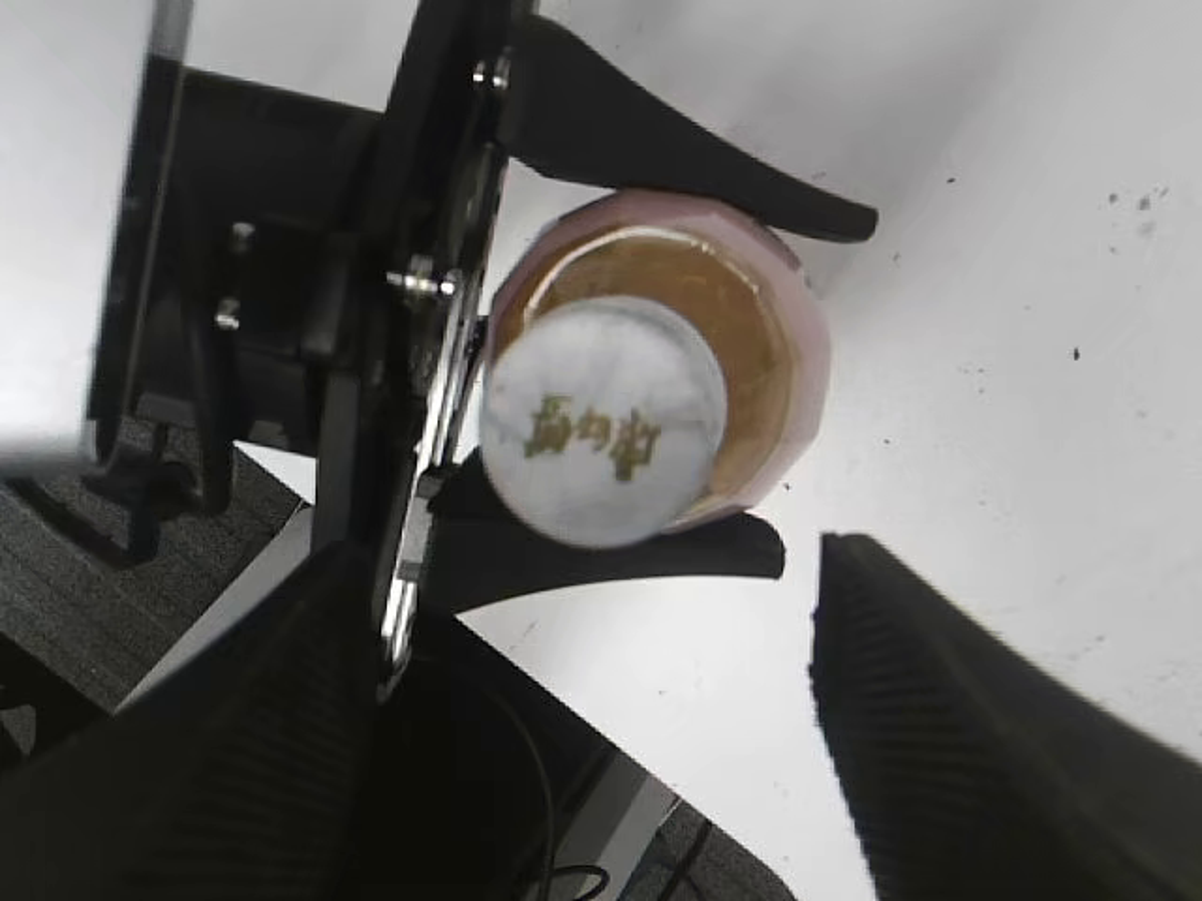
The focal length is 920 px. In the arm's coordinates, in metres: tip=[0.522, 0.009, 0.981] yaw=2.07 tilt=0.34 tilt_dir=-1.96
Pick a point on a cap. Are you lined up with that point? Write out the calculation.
Cap: at (601, 425)
Spot straight below the gripper: (644, 518)
Error right in the image ≈ 0.005 m, ignoring height (the point only appears left of the landing spot because of the viewpoint)
Error up in the image ≈ 0.027 m
Image right, in the arm's axes = (cos(yaw), sin(yaw)) = (cos(2.07), sin(2.07)) = (-0.479, 0.878)
Image up, in the arm's axes = (-sin(yaw), cos(yaw)) = (-0.878, -0.479)
Move = error right × image right + error up × image up = 0.005 × (-0.479, 0.878) + 0.027 × (-0.878, -0.479) = (-0.026, -0.009) m
New position = tip + move = (0.522, 0.009) + (-0.026, -0.009) = (0.496, 0.000) m
Distance to move = √((-0.026)² + (-0.009)²) = 0.028 m
Lined up (within 0.02 m)? 0.028 ≥ 0.02, so no
